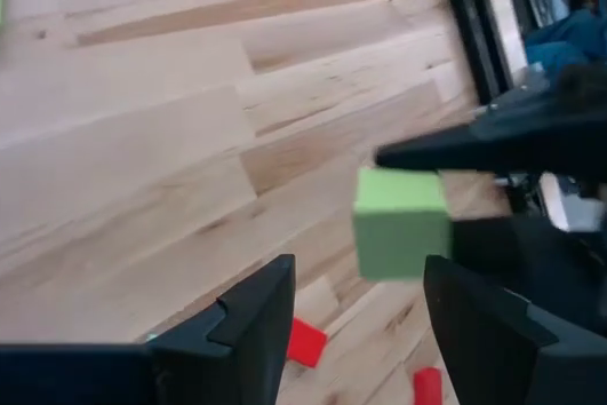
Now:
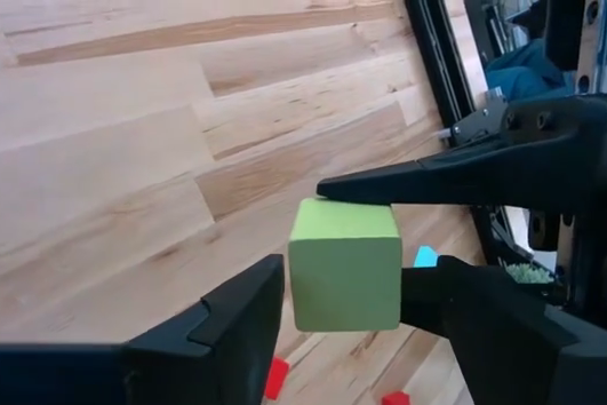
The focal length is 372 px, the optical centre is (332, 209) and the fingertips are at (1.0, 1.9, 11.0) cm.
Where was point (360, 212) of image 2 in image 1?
[413, 183]
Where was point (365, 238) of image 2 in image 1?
[415, 211]
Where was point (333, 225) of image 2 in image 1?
[389, 196]
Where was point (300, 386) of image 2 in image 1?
[338, 355]
